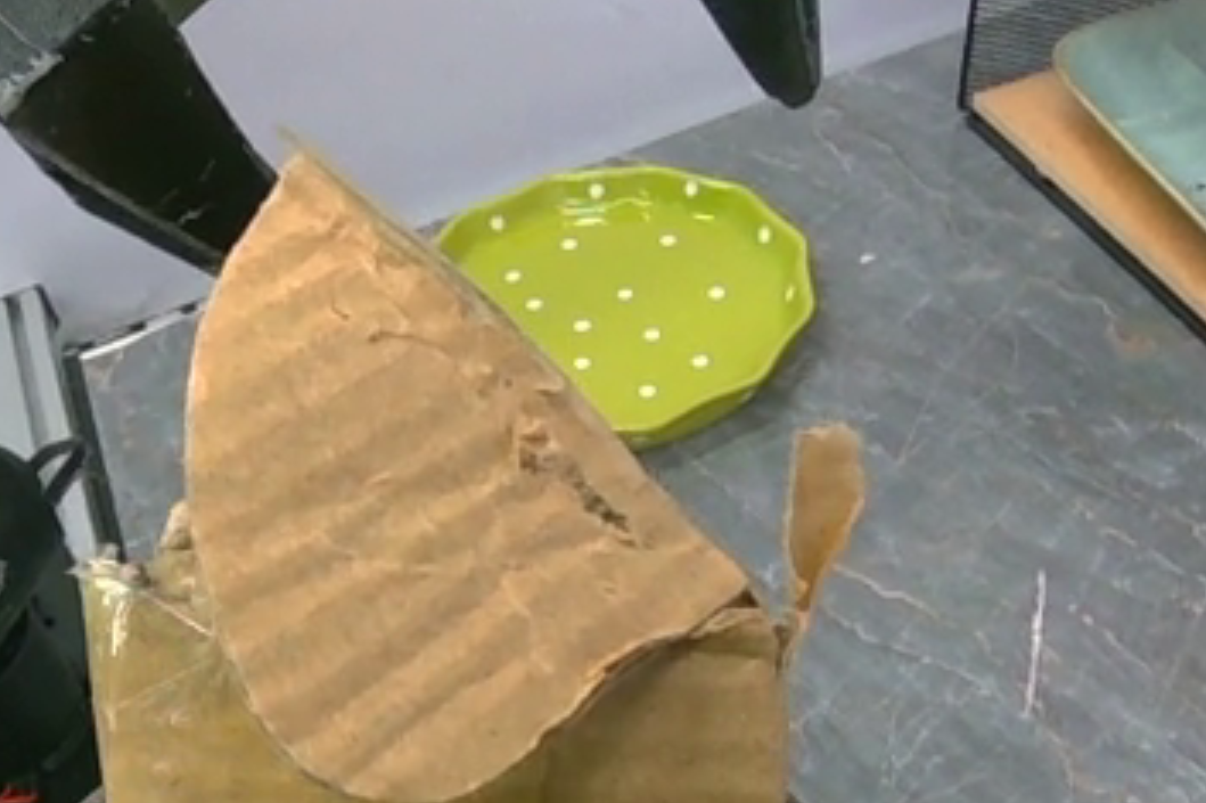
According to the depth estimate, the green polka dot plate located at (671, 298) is 63 cm from the camera.
